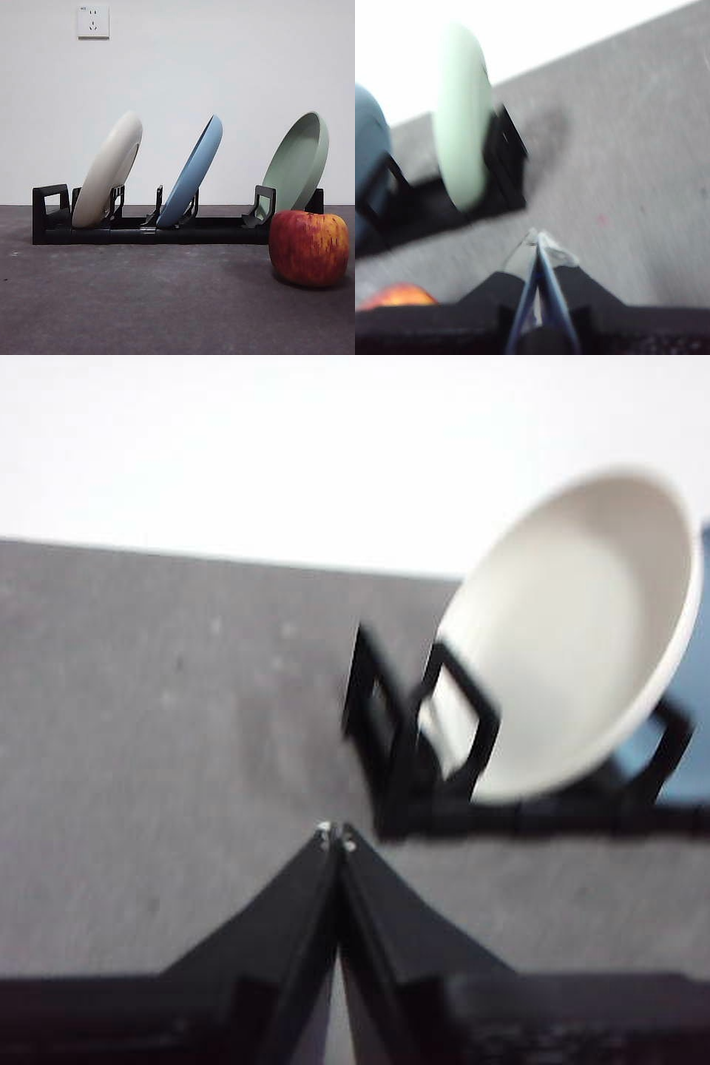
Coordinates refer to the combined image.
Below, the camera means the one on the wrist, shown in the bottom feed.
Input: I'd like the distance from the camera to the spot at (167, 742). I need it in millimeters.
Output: 421 millimeters.
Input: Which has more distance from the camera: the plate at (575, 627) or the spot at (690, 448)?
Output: The spot at (690, 448).
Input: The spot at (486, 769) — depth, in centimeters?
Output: 38.4 centimeters.
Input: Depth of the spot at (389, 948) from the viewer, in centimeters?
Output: 8.4 centimeters.
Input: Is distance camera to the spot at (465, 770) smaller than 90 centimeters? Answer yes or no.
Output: Yes.
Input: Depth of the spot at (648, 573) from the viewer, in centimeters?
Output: 37.0 centimeters.
